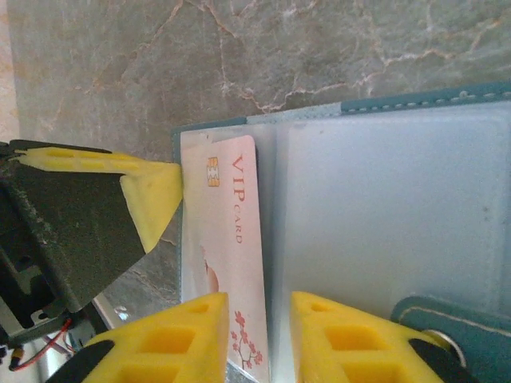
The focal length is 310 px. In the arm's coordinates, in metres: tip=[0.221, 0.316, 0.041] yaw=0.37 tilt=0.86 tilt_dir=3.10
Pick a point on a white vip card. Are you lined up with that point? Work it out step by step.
White vip card: at (231, 239)
Spot straight below the gripper: (293, 289)
Error right in the picture ≈ -0.028 m
Error up in the picture ≈ 0.012 m
Picture right, in the arm's axes = (cos(yaw), sin(yaw)) = (cos(0.37), sin(0.37)) = (0.932, 0.362)
Picture up, in the arm's axes = (-sin(yaw), cos(yaw)) = (-0.362, 0.932)
Move = error right × picture right + error up × picture up = -0.028 × (0.932, 0.362) + 0.012 × (-0.362, 0.932) = (-0.030, 0.001) m
Goal = tip + move = (0.221, 0.316) + (-0.030, 0.001) = (0.191, 0.317) m
Distance to move = √((-0.030)² + 0.001²) = 0.030 m
Lined up (within 0.02 m)? 0.030 ≥ 0.02, so no
